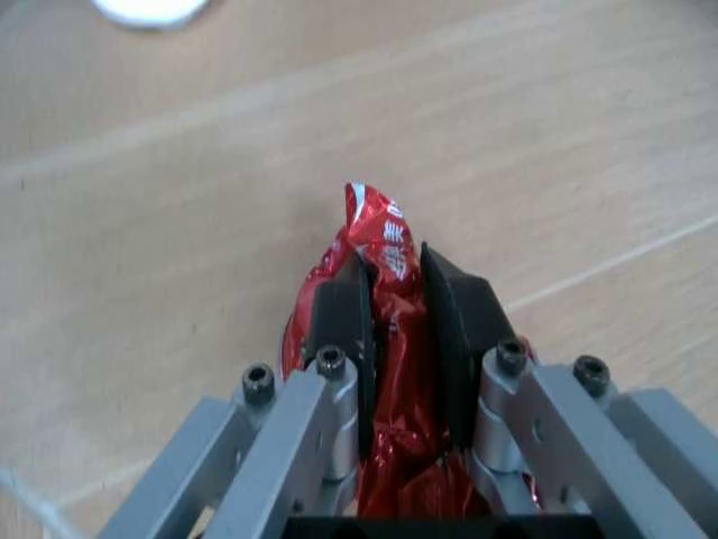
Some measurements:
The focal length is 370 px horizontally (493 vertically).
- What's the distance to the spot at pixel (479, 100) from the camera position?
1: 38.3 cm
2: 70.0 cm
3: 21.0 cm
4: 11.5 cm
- 3
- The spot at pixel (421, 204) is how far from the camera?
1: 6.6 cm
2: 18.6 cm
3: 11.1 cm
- 2
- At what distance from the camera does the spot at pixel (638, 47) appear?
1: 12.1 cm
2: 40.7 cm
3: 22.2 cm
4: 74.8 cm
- 3
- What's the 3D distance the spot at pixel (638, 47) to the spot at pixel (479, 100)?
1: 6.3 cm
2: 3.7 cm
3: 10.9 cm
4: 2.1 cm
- 3
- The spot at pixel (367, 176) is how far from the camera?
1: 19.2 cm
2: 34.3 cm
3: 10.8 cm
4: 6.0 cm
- 1
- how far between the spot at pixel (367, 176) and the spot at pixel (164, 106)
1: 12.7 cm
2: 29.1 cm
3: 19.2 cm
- 1
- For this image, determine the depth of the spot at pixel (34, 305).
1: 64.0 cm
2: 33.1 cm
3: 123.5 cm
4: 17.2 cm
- 4
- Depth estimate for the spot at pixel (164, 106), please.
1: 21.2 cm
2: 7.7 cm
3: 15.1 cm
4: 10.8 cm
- 1
